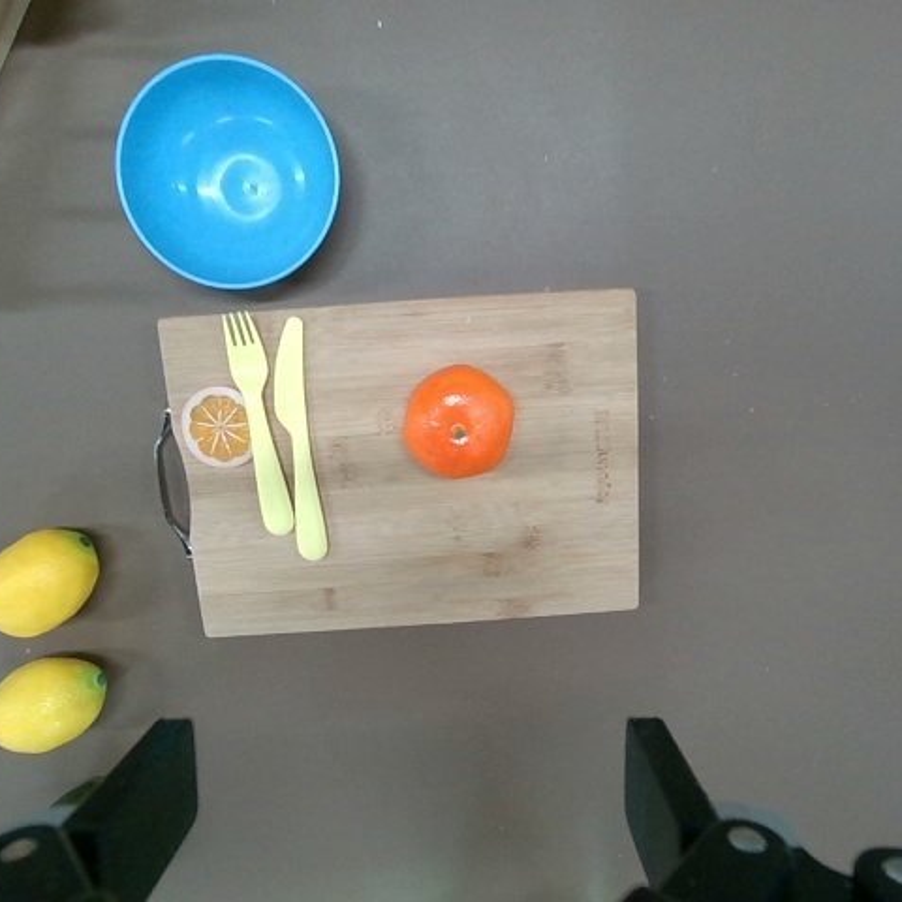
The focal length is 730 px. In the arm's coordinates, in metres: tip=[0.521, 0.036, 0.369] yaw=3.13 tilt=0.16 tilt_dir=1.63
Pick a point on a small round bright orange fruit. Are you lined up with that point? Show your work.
Small round bright orange fruit: pixel (459, 421)
Where the gripper would land: (436, 436)
Gap right in the picture: about 0.015 m
Gap up in the picture: about 0.009 m
Picture right, in the arm's axes = (cos(yaw), sin(yaw)) = (cos(3.13), sin(3.13)) = (-1.000, 0.012)
Picture up, in the arm's axes = (-sin(yaw), cos(yaw)) = (-0.012, -1.000)
Move = gap right * picture right + gap up * picture up = 0.015 * (-1.000, 0.012) + 0.009 * (-0.012, -1.000) = (-0.015, -0.009) m
Target = tip + move = (0.521, 0.036) + (-0.015, -0.009) = (0.506, 0.027) m
Distance to move = sqrt((-0.015)^2 + (-0.009)^2) = 0.017 m
Lined up (within 0.02 m)? 0.017 < 0.02, so yes
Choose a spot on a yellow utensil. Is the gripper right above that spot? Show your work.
Yellow utensil: pixel (247, 352)
Where the gripper would land: (436, 436)
Gap right in the picture: about -0.129 m
Gap up in the picture: about 0.051 m
Picture right, in the arm's axes = (cos(yaw), sin(yaw)) = (cos(3.13), sin(3.13)) = (-1.000, 0.012)
Picture up, in the arm's axes = (-sin(yaw), cos(yaw)) = (-0.012, -1.000)
Move = gap right * picture right + gap up * picture up = -0.129 * (-1.000, 0.012) + 0.051 * (-0.012, -1.000) = (0.128, -0.053) m
Target = tip + move = (0.521, 0.036) + (0.128, -0.053) = (0.649, -0.017) m
Distance to move = sqrt(0.128^2 + (-0.053)^2) = 0.139 m
Lined up (within 0.02 m)? 0.139 >= 0.02, so no
